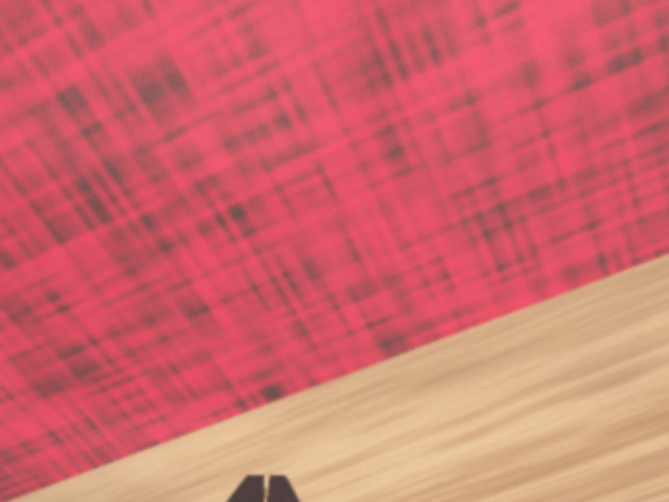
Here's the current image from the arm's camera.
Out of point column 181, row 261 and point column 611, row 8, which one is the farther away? Point column 181, row 261.
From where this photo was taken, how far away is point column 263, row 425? 18.2 centimetres.
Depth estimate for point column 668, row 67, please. 13.8 centimetres.
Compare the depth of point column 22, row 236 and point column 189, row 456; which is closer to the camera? Point column 22, row 236.
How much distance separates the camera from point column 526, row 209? 15.2 centimetres.
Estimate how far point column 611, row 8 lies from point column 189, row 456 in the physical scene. 14.0 centimetres.
